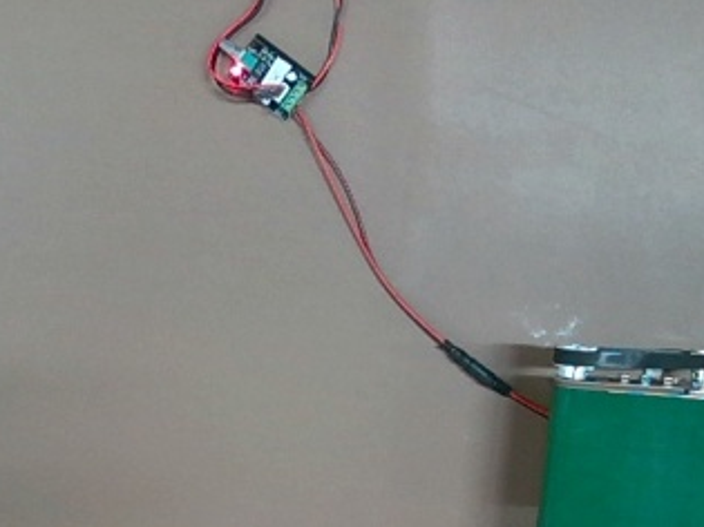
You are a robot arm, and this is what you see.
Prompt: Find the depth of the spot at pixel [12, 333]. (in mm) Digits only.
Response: 583

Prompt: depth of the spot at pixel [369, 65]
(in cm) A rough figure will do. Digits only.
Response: 61

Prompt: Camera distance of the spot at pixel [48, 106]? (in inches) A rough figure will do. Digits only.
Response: 23

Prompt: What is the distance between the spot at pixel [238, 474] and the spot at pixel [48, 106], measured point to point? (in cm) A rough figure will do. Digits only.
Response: 29

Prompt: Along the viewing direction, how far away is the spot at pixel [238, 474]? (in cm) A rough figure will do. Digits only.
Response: 60

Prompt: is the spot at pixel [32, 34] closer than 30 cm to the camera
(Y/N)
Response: N.

